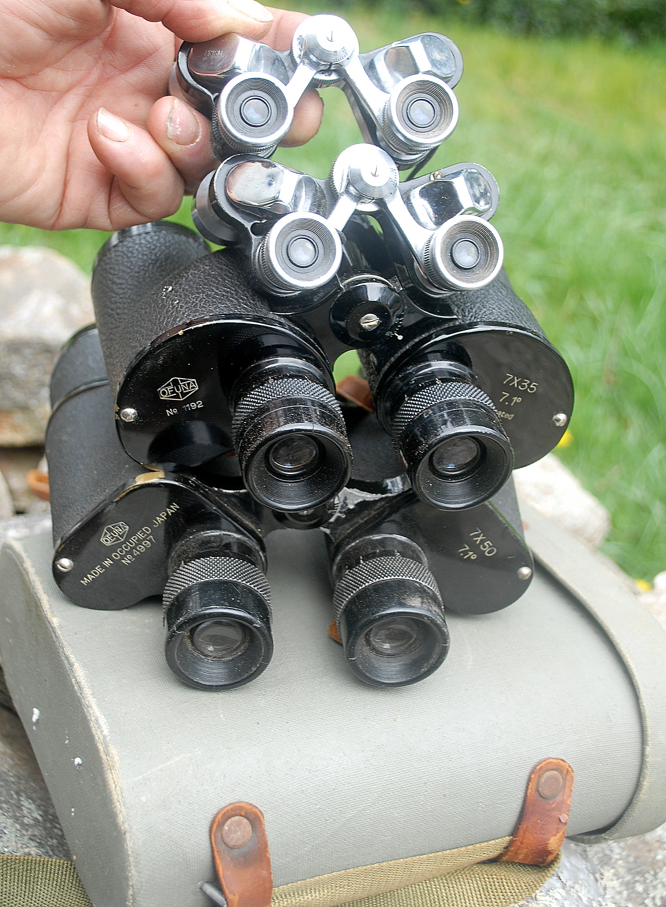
> Let me know the length of the small chrome binoculars at (327, 207).
0.11 metres
> What is the length of the lens glass at (220, 639) at its widest or tallest, whichever is longer?
0.02 metres
> Estimate the distance that separates the lens glass at (220, 639) and the small chrome binoculars at (327, 207).
0.17 metres
